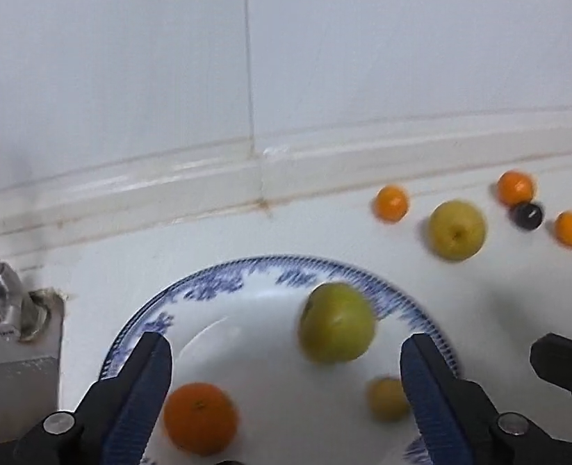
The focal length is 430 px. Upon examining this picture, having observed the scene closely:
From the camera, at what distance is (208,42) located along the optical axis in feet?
1.00

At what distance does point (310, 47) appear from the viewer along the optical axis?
0.33 metres

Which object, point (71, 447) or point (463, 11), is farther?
point (463, 11)

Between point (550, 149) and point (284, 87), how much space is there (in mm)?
369

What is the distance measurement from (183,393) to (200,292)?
0.10 meters

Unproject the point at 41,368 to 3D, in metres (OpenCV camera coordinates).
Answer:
(-0.184, 0.102, 0.273)

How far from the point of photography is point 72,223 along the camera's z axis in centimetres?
34.5

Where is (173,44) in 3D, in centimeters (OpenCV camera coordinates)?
(-8.6, -14.4, 29.7)

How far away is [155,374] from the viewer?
4.04 inches

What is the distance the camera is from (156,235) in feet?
1.19

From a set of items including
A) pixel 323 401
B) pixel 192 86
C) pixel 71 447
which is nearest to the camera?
pixel 71 447

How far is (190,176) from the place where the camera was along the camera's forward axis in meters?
0.36

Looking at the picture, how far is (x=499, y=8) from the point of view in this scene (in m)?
0.35

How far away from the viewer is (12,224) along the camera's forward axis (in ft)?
1.07

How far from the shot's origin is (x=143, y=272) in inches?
12.95

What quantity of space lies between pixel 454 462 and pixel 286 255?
0.899 feet

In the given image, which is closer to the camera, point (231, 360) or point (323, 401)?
point (323, 401)

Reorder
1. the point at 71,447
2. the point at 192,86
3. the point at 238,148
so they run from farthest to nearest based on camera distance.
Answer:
the point at 238,148, the point at 192,86, the point at 71,447

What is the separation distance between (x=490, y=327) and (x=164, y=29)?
0.33 meters

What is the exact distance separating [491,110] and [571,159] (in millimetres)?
168

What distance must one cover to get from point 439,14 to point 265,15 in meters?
0.17

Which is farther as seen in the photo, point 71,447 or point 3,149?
point 3,149

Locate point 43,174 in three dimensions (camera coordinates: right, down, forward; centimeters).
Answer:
(-20.9, -5.0, 32.3)
